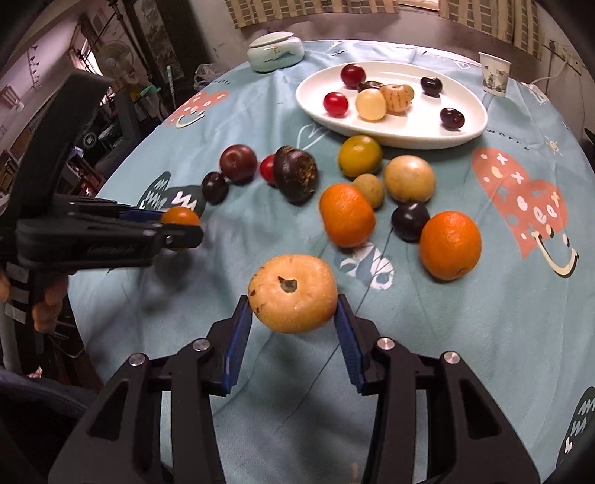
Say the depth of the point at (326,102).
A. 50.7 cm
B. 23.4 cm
B.

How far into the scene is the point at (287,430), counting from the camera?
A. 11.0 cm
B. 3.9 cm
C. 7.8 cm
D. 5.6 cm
A.

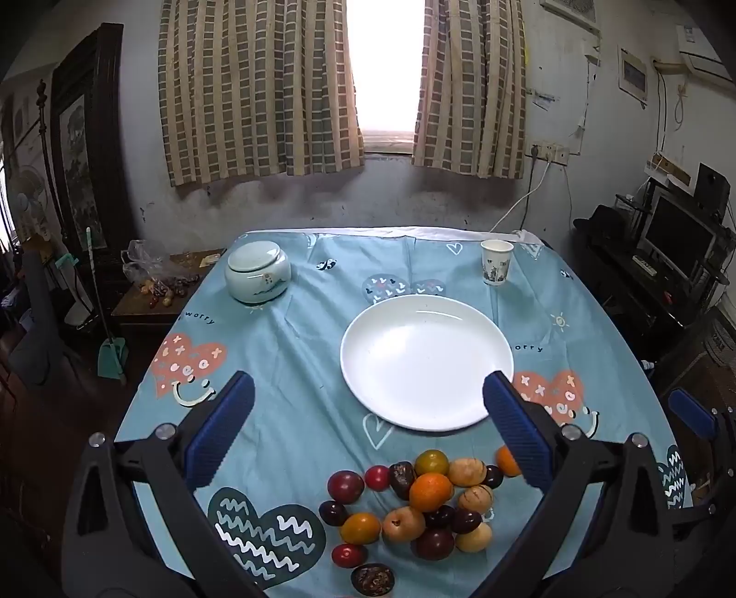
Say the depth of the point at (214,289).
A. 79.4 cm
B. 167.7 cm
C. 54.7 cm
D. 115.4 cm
C.

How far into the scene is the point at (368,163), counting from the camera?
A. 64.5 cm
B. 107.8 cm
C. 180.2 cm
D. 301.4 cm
B.

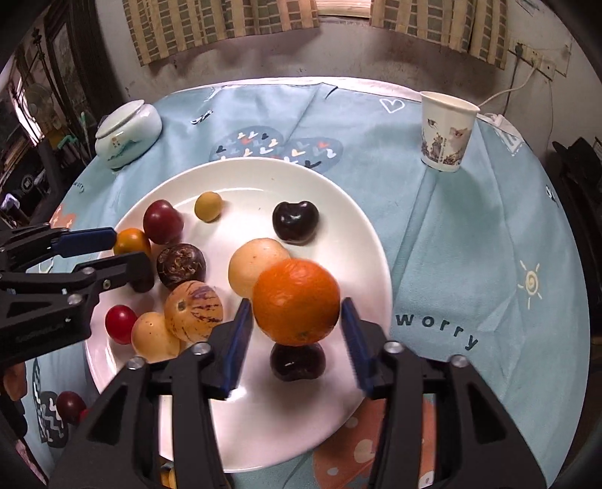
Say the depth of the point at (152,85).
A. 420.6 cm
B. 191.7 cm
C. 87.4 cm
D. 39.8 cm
C.

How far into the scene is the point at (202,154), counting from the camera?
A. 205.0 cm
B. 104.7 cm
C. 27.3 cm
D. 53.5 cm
C.

